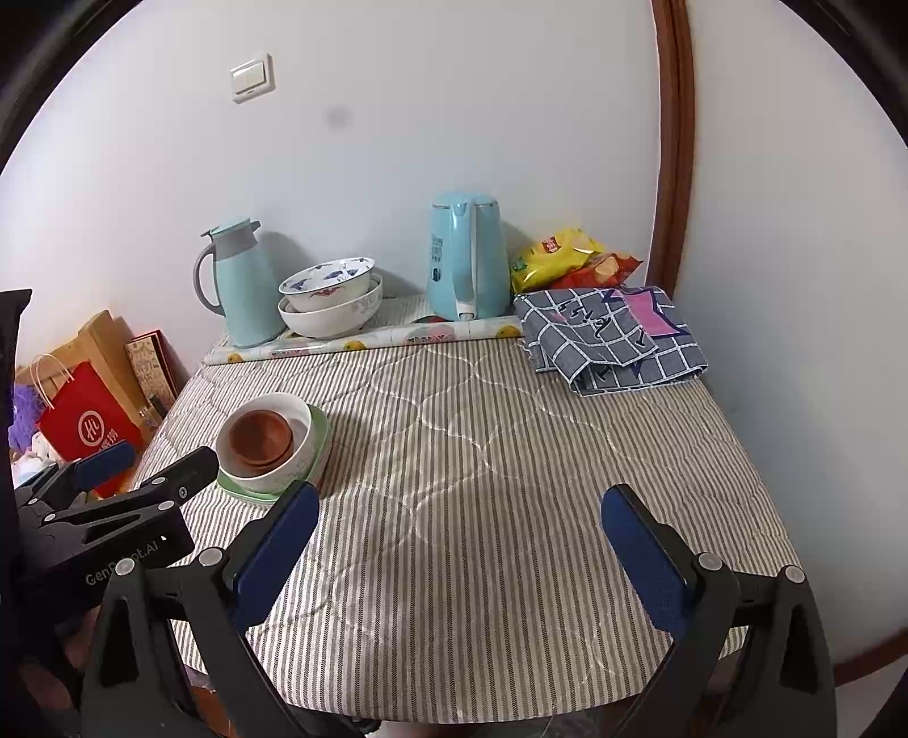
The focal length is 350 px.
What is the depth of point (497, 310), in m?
0.58
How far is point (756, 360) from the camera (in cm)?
42.3
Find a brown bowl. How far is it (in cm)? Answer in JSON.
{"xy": [260, 436], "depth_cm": 34.4}
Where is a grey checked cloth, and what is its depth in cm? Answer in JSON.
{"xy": [603, 339], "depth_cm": 48.1}
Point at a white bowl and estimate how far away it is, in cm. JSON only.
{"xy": [335, 321], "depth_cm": 52.8}
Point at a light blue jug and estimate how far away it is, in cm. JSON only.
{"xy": [468, 285], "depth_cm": 49.7}
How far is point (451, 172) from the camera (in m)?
0.56
